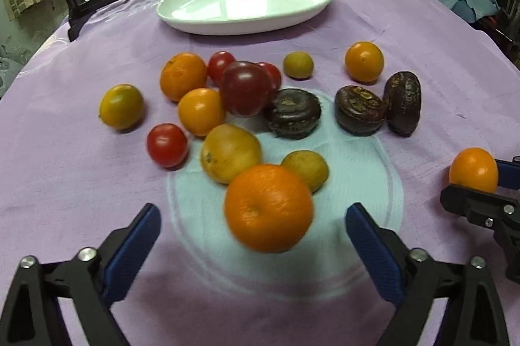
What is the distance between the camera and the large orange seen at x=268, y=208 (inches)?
4.1 inches.
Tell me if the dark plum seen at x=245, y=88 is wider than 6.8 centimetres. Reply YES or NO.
NO.
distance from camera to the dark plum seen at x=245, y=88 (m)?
0.144 metres.
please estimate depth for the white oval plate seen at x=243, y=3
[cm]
32.6 centimetres.
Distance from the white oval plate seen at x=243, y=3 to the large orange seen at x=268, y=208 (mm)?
325 millimetres.
